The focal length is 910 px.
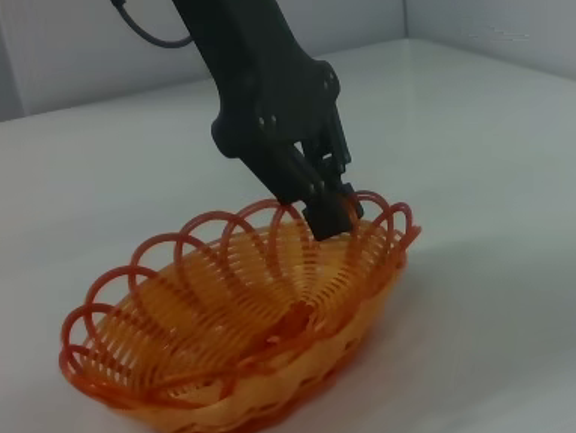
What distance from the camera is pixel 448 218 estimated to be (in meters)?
0.510

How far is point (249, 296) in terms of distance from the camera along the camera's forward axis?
1.330 feet

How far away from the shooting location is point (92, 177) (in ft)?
2.152

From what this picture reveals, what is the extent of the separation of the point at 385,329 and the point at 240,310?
0.065 m

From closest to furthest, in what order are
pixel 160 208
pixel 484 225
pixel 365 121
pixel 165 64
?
pixel 484 225 < pixel 160 208 < pixel 365 121 < pixel 165 64

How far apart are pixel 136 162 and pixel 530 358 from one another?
15.26 inches

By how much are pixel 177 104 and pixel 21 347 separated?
1.368 feet

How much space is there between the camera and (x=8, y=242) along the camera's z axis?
0.560 m

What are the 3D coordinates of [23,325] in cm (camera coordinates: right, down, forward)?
(-12.9, 5.3, 45.5)

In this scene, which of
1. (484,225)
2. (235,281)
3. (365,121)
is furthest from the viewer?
(365,121)

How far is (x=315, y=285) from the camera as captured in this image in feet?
1.311

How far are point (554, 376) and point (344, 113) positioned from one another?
409 millimetres

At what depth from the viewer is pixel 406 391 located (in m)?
0.356

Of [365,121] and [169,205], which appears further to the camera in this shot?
[365,121]

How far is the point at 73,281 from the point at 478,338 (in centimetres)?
22.6

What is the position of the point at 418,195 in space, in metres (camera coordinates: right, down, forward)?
(0.079, -0.013, 0.548)

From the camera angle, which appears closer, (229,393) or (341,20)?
(229,393)

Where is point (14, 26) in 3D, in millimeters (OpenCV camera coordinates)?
(-235, -163, 823)

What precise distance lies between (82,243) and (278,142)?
0.212 metres

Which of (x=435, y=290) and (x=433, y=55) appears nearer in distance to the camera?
(x=435, y=290)

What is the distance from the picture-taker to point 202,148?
69.0 centimetres

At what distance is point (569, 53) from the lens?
0.736 m

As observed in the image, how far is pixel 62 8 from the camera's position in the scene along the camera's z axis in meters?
0.830
